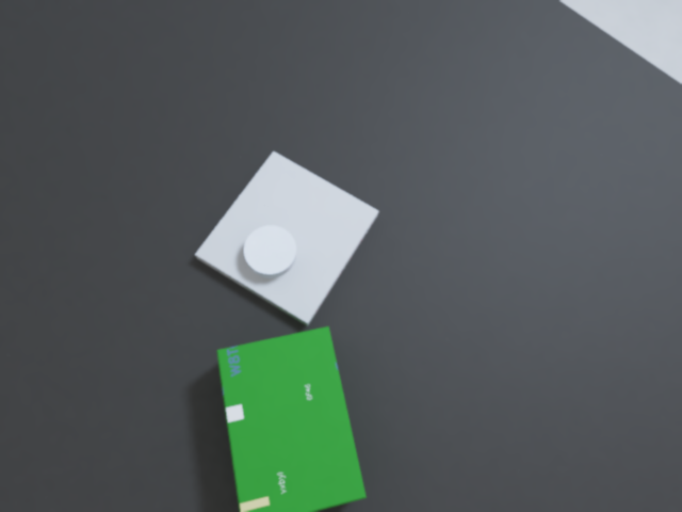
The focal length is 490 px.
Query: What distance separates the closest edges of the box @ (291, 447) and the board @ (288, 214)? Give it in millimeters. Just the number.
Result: 9
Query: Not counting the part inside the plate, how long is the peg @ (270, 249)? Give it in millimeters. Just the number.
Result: 9
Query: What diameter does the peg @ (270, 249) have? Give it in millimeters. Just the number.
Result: 34
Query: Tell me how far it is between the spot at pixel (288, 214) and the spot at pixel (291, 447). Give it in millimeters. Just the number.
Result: 153
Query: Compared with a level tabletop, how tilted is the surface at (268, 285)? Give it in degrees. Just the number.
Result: 0
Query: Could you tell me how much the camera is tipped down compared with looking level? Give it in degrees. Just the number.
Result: 70
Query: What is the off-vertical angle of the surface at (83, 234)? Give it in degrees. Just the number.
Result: 90
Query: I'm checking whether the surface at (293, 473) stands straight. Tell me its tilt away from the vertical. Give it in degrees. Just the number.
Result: 90
